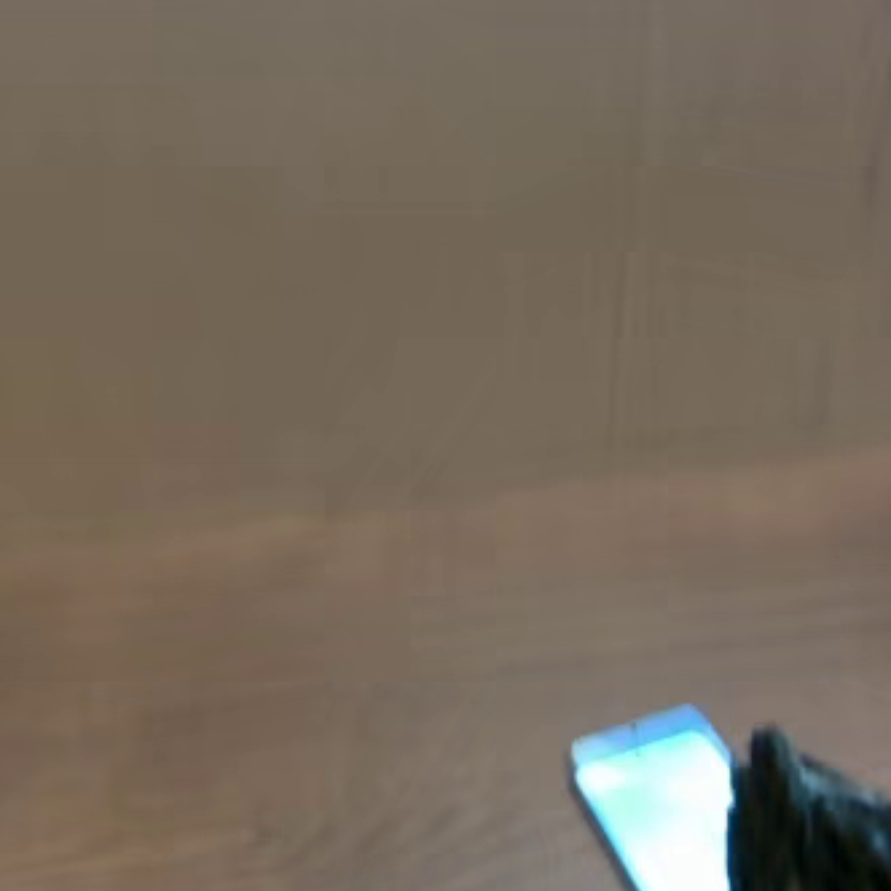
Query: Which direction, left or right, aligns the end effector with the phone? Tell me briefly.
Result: To line up with the phone, the gripper must shift right.
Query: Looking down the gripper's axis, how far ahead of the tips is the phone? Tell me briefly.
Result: The axial distance from the jaws to the phone is 256 millimetres.
